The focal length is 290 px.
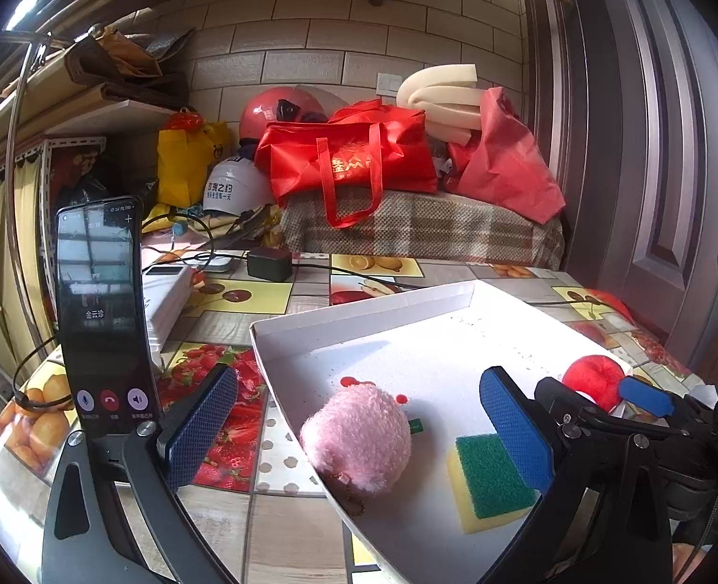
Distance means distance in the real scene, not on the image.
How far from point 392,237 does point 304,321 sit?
17.23 inches

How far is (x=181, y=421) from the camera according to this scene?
0.223 feet

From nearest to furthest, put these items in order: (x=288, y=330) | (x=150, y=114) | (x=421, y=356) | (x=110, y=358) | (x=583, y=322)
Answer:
1. (x=110, y=358)
2. (x=288, y=330)
3. (x=421, y=356)
4. (x=583, y=322)
5. (x=150, y=114)

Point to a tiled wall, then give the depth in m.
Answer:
[314,40], 0.699 m

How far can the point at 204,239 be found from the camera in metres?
0.644

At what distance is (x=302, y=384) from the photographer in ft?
0.753

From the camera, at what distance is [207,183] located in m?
0.670

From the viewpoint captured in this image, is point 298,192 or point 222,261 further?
point 298,192

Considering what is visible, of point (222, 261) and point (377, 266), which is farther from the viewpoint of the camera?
point (377, 266)

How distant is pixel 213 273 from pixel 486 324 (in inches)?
16.17

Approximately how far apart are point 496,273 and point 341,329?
37.3cm

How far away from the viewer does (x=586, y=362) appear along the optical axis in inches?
7.84

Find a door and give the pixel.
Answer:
(656, 168)

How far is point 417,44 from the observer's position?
722 millimetres

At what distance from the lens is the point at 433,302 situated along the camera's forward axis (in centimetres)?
34.3

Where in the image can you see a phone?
(103, 310)

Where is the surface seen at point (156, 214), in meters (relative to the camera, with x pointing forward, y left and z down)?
(0.640, 0.553, -0.210)

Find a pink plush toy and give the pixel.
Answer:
[357, 436]

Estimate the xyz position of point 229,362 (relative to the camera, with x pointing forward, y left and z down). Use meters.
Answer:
(0.244, 0.118, 0.065)

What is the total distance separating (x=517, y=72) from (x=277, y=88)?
882mm

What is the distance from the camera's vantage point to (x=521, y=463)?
68 millimetres
